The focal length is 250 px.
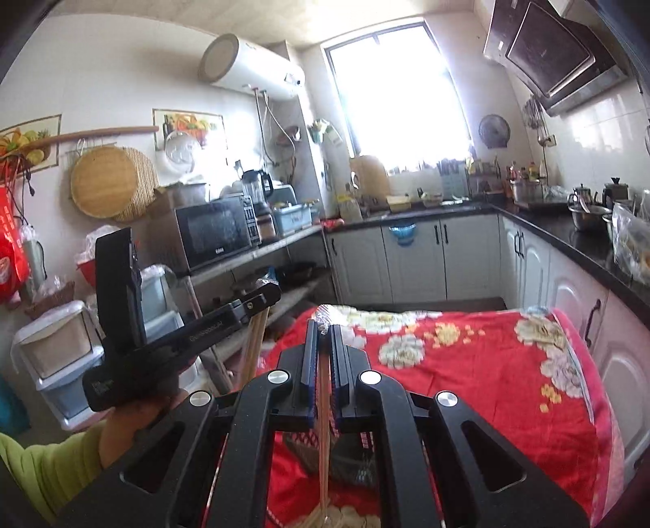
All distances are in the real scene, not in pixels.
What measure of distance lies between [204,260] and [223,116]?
47.54 inches

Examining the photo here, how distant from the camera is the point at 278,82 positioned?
152.8cm

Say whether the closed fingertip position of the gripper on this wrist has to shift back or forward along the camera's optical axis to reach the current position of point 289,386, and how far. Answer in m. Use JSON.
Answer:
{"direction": "back", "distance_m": 0.053}

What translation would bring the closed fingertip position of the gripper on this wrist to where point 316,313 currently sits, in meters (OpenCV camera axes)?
(-0.022, 0.111, 0.652)

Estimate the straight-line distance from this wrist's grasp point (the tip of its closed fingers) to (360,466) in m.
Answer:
0.206

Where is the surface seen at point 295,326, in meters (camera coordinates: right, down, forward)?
(-0.082, 0.180, 0.739)

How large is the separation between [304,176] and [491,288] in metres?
1.749

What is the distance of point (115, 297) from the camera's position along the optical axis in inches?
4.39

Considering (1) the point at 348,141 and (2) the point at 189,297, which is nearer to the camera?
(2) the point at 189,297

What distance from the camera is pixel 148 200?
1.014 m

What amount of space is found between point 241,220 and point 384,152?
1552 mm

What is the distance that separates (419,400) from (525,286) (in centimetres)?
128.5

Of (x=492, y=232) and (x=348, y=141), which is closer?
(x=492, y=232)

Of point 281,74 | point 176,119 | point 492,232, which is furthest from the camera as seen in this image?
point 281,74

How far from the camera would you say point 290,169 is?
202.3cm

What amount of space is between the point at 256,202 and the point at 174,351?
4.356 ft

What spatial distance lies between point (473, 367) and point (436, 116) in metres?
2.179

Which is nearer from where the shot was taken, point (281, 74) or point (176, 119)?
point (176, 119)

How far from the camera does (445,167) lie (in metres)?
1.820

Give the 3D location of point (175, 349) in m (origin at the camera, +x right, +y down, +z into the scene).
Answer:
(-0.082, 0.046, 0.116)

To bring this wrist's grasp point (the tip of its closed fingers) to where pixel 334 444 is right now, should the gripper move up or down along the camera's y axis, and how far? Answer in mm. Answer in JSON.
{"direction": "down", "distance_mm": 172}

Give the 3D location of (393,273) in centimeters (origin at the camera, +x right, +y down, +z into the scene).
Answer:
(51.0, 4.9, 174.8)

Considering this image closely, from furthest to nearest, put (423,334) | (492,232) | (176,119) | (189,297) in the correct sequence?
1. (492,232)
2. (176,119)
3. (189,297)
4. (423,334)

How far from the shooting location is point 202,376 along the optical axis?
3.038 feet

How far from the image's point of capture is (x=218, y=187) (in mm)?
1478

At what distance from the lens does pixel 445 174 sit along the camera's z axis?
6.012ft

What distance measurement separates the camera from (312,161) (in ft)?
6.617
